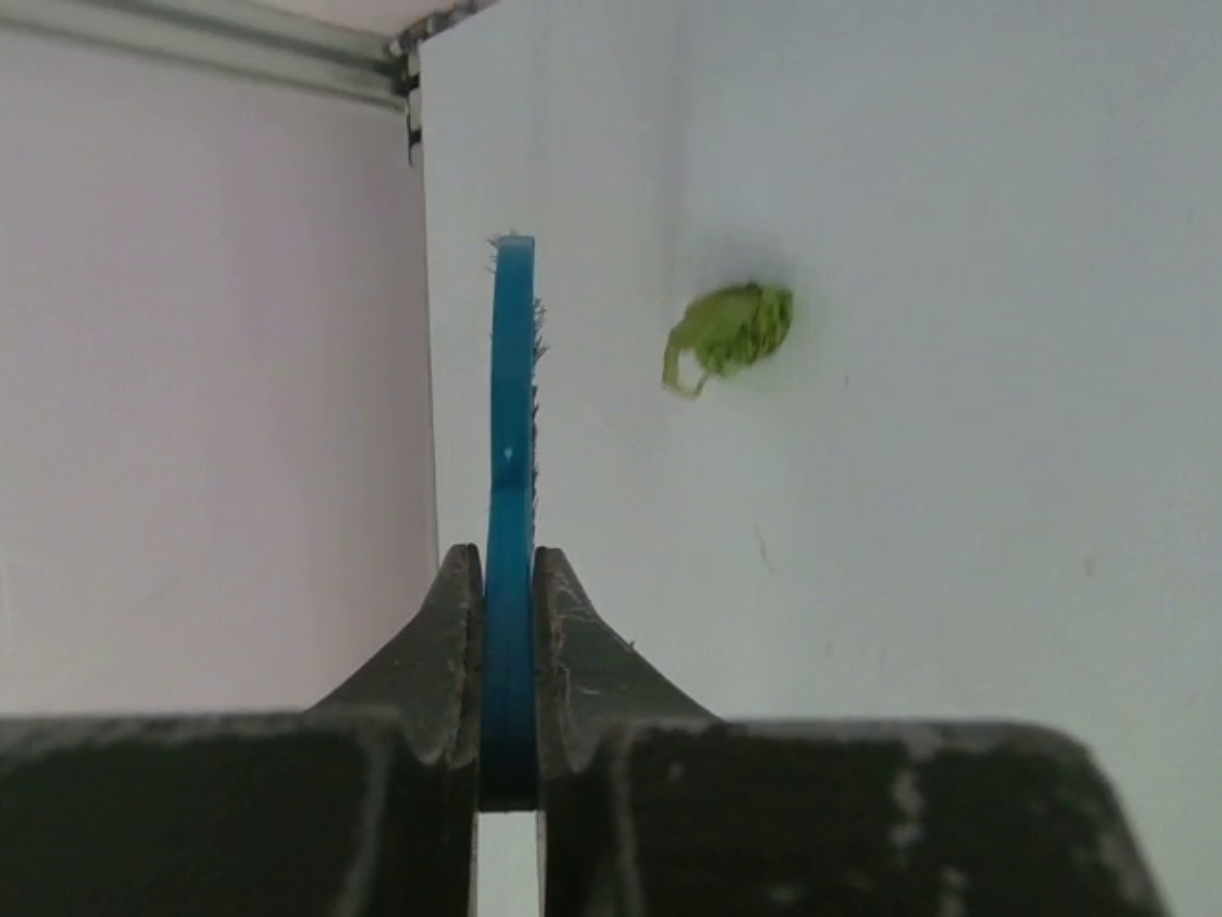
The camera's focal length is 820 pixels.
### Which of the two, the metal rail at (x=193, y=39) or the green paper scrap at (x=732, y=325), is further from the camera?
Looks like the metal rail.

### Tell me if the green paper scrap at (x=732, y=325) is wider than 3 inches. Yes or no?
no

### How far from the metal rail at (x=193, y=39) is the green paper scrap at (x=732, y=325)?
Straight line: 312 millimeters.

